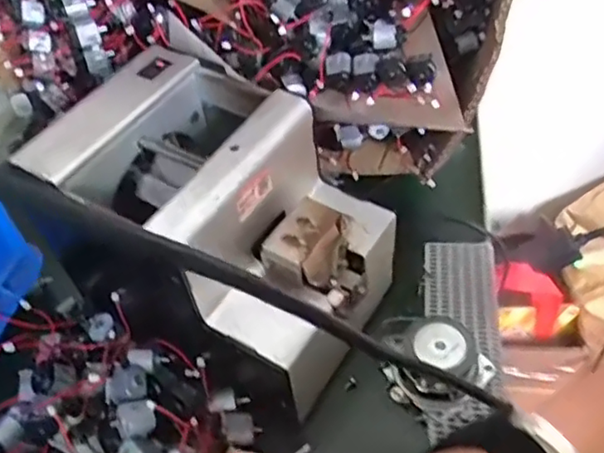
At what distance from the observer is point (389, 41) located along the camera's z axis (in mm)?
418

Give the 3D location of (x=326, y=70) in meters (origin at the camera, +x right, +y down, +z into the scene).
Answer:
(0.017, -0.110, 0.439)

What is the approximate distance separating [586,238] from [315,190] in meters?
0.655

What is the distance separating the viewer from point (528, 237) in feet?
3.432

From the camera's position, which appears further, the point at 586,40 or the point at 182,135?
the point at 586,40

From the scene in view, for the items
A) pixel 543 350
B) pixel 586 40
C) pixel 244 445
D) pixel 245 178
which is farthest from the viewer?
pixel 586 40

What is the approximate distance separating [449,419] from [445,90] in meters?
0.213

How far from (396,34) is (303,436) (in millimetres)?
266

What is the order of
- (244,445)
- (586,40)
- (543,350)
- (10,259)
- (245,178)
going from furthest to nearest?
(586,40) > (543,350) > (10,259) > (244,445) > (245,178)

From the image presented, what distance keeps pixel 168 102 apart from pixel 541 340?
2.176 ft

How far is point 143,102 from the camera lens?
1.181 feet

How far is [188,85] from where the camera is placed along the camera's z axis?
0.384 m

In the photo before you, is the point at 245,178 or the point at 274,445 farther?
the point at 274,445

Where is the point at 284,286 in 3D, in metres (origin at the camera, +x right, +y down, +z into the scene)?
(-0.010, 0.034, 0.349)

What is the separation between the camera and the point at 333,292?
1.158 ft

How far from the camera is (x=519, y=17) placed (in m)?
1.138

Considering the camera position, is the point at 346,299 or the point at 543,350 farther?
the point at 543,350

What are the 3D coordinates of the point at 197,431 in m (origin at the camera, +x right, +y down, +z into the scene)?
(-0.061, 0.119, 0.363)

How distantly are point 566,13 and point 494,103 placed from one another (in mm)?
378

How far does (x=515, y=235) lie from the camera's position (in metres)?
1.051

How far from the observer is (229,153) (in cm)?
33.1

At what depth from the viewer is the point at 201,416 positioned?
0.370m

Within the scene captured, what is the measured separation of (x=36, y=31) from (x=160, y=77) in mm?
159
